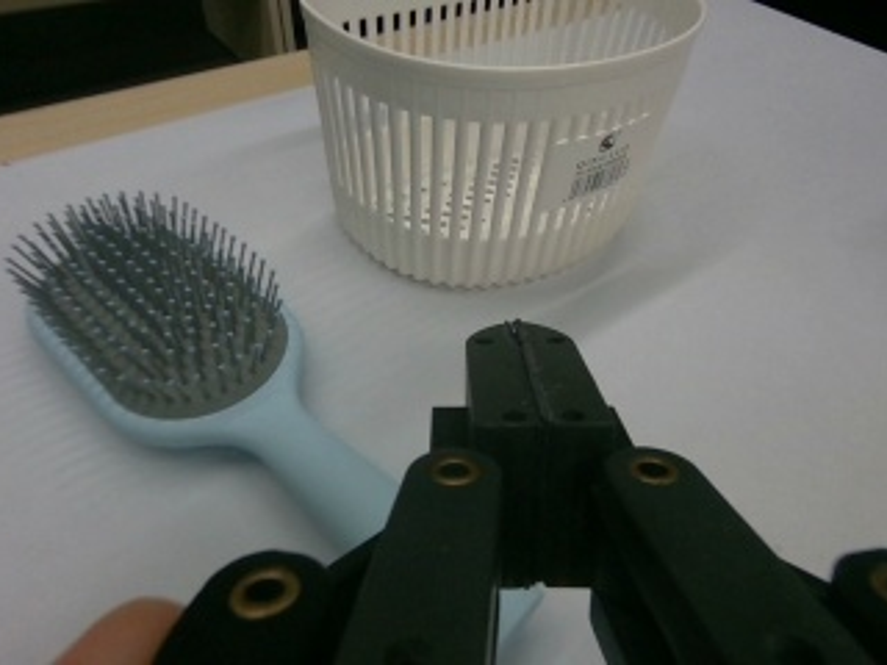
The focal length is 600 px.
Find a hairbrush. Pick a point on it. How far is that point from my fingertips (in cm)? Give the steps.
Where the fingertips would meet: pixel (517, 373), depth ≈ 11.4 cm
Hairbrush: pixel (162, 333), depth ≈ 20.7 cm
Ahead = object depth − fingertip depth = 20.7 − 11.4 = 9.3 cm
Right of the fingertips ≈ -11.4 cm
Down from the fingertips ≈ -0.7 cm
Total distance = √(ahead² + right² + down²) = √(9.3² + (-11.4)² + (-0.7)²) = 14.7 cm
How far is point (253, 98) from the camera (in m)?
0.416
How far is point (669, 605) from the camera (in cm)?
5.6
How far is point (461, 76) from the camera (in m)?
0.189
